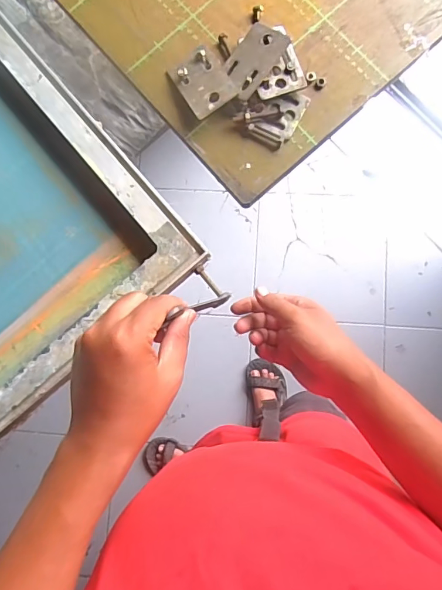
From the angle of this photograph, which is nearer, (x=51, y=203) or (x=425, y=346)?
(x=51, y=203)

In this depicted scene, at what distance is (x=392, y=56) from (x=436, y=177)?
39.01 inches

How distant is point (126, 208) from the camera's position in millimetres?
440

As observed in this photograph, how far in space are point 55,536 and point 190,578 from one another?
90 millimetres

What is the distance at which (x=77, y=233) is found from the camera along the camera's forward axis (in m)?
0.470

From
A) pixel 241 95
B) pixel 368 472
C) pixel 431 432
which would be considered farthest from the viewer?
pixel 241 95

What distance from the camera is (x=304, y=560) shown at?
24.1 cm

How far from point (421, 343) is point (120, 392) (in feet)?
4.028

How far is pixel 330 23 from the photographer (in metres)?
0.468

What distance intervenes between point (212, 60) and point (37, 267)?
0.936ft

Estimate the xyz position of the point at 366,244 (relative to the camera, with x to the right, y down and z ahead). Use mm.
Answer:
(447, -155, 1349)

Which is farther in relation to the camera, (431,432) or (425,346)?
(425,346)

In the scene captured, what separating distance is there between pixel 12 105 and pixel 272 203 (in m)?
0.986

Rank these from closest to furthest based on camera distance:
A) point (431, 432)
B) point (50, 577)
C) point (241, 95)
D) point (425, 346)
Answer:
point (50, 577)
point (431, 432)
point (241, 95)
point (425, 346)

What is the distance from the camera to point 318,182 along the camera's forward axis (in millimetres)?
1393

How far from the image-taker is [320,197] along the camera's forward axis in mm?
1389

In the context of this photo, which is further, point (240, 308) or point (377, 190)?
point (377, 190)

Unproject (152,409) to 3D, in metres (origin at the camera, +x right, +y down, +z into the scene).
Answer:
(-0.047, 0.079, 0.304)

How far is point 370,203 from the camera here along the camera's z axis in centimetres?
137.2

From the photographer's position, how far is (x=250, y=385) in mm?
1309

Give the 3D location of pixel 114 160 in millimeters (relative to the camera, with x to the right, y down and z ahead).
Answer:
(-107, -135, 442)

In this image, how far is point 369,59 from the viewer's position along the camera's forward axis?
0.460 meters

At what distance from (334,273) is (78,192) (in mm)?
1021
